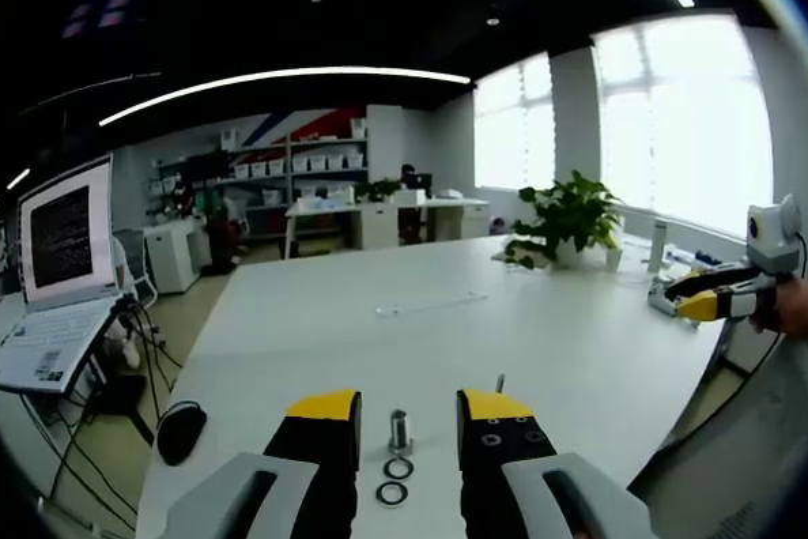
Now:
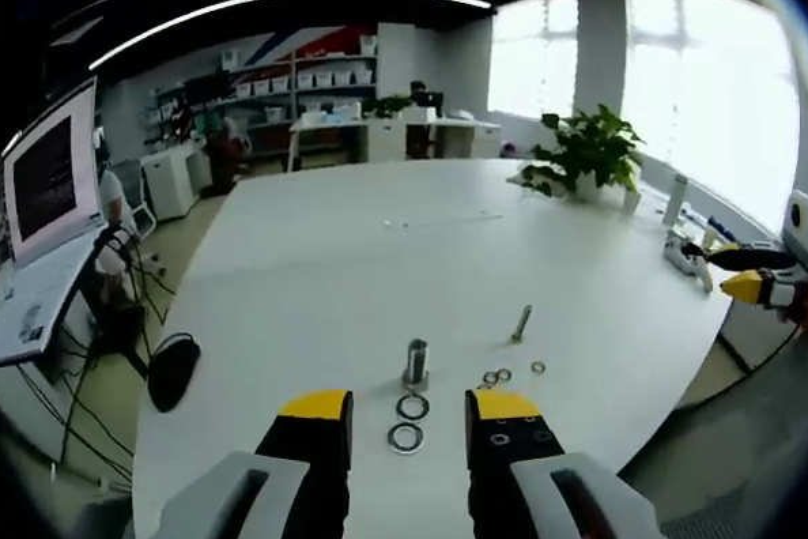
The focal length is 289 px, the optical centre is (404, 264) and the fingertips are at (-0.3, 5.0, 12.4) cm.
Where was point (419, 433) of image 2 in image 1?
[404, 490]
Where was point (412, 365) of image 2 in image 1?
[396, 432]
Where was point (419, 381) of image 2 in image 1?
[404, 447]
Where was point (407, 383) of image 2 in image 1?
[393, 448]
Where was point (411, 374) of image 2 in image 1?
[396, 441]
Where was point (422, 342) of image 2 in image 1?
[402, 412]
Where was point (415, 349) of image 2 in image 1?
[396, 418]
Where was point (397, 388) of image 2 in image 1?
[384, 453]
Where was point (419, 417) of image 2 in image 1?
[404, 476]
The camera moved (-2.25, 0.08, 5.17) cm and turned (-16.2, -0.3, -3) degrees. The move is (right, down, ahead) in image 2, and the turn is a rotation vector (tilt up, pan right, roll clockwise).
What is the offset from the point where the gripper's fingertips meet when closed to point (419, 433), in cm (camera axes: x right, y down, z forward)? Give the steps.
In image 1: (404, 490)
Lens distortion: too large to triangulate
Depth ≈ 25.3 cm
Right of the camera ≈ 1.5 cm
Down from the camera ≈ 16.8 cm
From the fingertips = (right, down, depth) - fingertips = (1.5, 16.8, 25.3) - (-0.3, 5.0, 12.4) = (1.8, 11.8, 12.9) cm
Between the fingers? no
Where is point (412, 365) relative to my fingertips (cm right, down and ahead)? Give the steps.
In image 1: (396, 432)
Lens distortion: too large to triangulate
Depth ≈ 27.7 cm
Right of the camera ≈ 0.8 cm
Down from the camera ≈ 10.1 cm
From the fingertips = (right, down, depth) - fingertips = (0.8, 10.1, 27.7) - (-0.3, 5.0, 12.4) = (1.1, 5.1, 15.3) cm
Between the fingers? no
